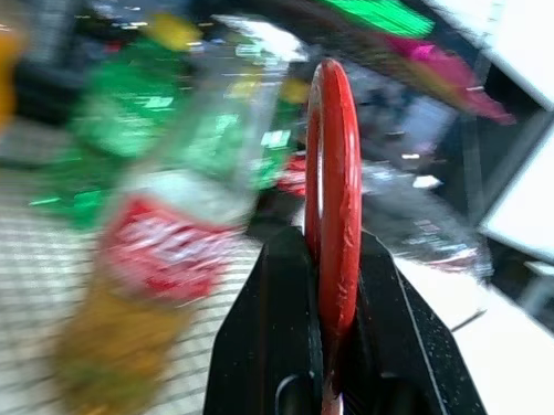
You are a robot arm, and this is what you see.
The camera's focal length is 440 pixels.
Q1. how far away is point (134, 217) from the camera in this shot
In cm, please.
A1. 16.3 centimeters or so.

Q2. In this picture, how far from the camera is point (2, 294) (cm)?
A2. Roughly 22.6 centimeters.

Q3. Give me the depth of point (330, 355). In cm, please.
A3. The depth is 6.6 centimeters.

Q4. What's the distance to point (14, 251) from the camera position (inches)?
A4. Its depth is about 10.1 inches.

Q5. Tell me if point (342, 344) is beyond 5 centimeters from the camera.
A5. Yes.

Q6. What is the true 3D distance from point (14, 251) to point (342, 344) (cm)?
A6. 25.2 centimeters

